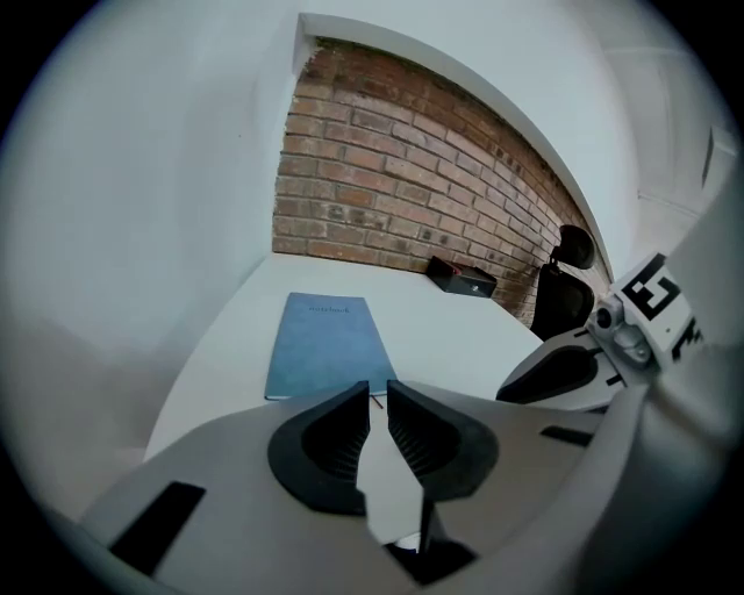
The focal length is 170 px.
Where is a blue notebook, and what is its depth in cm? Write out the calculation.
Location: (326, 343)
Endpoints: (273, 347), (380, 339)
Apparent size = √((380 − 273)² + (347 − 339)²) = 107 px
Real size ≈ 15.0 cm
Depth = focal length × real size ÷ apparent size = 170 × 15.0 ÷ 107 = 23.8 cm
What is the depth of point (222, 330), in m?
0.202
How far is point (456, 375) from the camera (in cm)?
24.5
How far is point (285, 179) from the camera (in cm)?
41.4
